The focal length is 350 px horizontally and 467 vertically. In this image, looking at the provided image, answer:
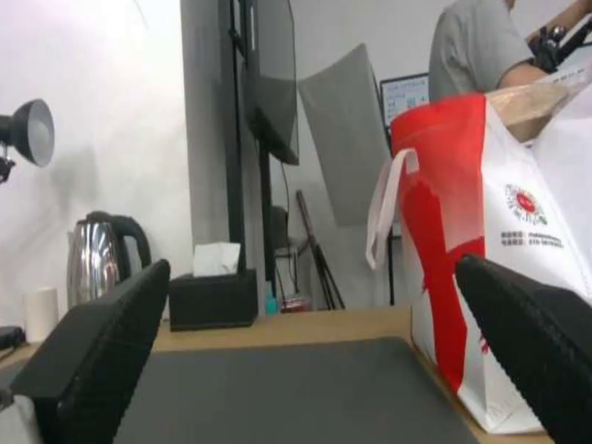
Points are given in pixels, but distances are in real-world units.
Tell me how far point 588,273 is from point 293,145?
123.3 centimetres

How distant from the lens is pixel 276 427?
0.411 metres

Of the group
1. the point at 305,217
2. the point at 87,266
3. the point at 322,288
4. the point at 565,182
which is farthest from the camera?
the point at 322,288

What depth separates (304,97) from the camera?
199.1 cm

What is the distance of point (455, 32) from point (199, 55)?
788mm

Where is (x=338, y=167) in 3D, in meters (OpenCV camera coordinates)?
(0.231, -0.216, 1.952)

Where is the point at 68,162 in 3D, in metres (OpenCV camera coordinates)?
(-0.655, -0.127, 1.001)

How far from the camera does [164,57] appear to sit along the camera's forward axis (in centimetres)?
96.4

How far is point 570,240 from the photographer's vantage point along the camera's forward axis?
368 millimetres

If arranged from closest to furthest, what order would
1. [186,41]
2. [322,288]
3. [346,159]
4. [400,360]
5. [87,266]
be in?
[400,360] < [87,266] < [186,41] < [346,159] < [322,288]

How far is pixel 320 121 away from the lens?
1939 mm

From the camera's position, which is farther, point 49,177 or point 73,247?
point 49,177

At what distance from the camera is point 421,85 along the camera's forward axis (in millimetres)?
2718

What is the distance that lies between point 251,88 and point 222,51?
25.1 cm

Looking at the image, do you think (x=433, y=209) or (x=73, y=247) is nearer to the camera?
(x=433, y=209)

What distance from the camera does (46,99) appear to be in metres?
1.006

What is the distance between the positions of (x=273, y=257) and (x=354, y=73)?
74.4 cm

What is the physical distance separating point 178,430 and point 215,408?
5.8cm

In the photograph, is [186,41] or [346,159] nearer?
[186,41]

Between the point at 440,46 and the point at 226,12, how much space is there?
686 mm

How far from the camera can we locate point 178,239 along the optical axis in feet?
3.173

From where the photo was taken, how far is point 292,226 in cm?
309.7

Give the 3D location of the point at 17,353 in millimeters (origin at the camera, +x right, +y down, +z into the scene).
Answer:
(-620, 219, 761)
